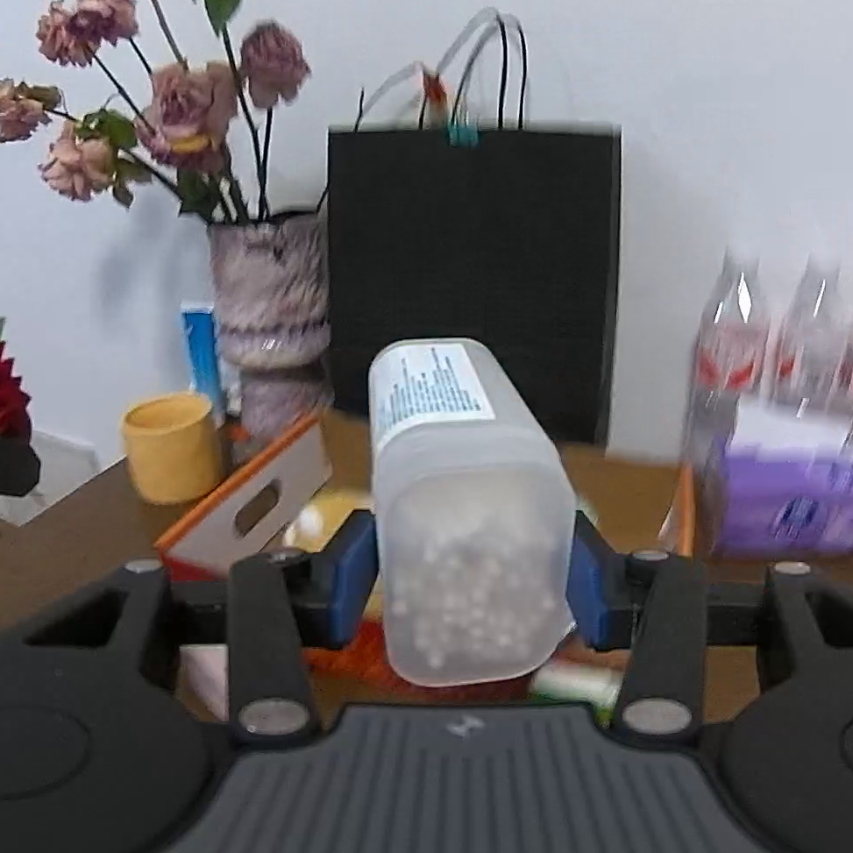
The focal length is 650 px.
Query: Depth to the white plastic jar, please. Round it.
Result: About 0.12 m
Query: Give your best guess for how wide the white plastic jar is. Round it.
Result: About 0.04 m
